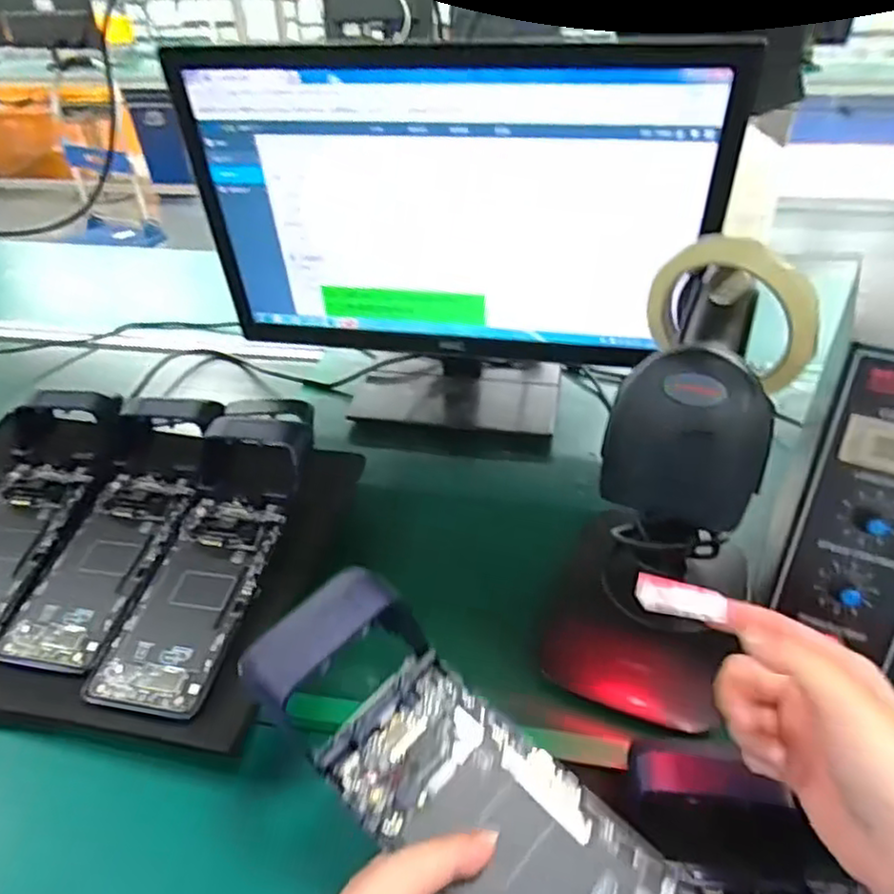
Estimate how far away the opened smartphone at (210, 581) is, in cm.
47.0
